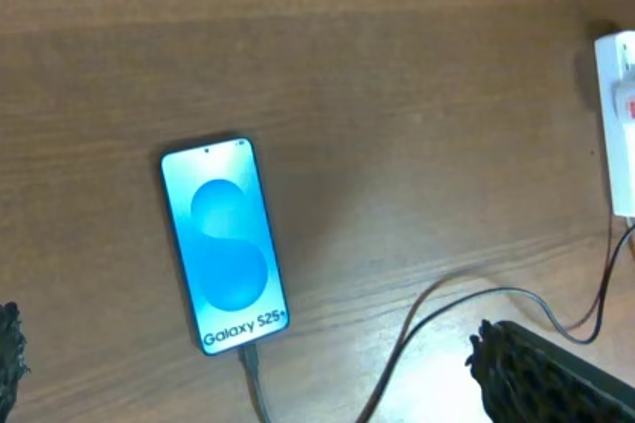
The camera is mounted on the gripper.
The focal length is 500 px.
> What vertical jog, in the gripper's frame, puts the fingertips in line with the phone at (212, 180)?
Move the gripper 0.102 m down.
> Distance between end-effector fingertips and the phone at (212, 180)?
The phone is 0.284 m away.
